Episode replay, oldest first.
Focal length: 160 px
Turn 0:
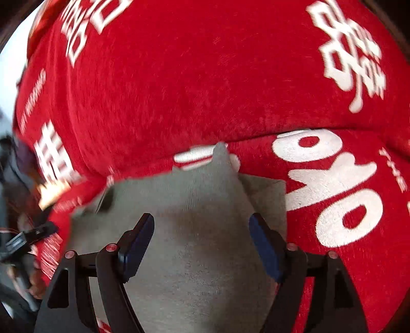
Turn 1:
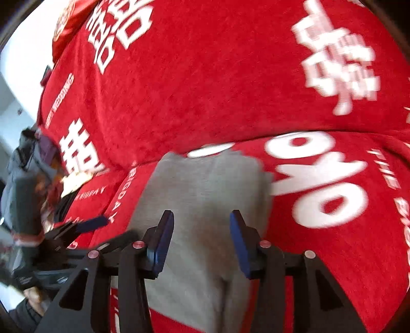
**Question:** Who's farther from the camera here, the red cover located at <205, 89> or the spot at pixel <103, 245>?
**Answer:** the red cover located at <205, 89>

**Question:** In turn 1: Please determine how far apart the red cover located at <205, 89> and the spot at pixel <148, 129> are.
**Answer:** 15.9 cm

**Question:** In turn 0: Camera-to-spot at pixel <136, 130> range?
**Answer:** 24.7 cm

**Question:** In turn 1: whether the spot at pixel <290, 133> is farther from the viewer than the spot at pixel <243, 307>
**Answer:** yes

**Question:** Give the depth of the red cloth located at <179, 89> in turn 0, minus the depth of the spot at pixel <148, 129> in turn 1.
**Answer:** -14.1 cm

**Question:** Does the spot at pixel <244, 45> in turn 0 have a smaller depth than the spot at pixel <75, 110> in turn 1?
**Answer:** yes

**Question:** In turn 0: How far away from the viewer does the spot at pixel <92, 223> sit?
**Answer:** 26.4 cm

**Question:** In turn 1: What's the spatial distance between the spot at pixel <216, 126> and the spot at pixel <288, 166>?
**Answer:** 14.9 cm

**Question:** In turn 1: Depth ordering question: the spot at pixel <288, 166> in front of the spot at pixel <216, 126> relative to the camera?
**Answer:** yes

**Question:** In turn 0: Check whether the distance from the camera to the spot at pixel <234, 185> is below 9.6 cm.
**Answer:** no

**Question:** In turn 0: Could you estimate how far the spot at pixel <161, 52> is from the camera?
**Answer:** 15.5 cm

